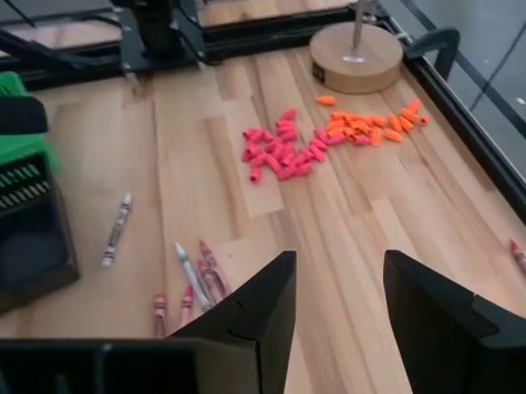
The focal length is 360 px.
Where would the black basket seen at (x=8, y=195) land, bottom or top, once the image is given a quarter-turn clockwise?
Top.
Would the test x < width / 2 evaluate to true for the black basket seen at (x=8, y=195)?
Yes.
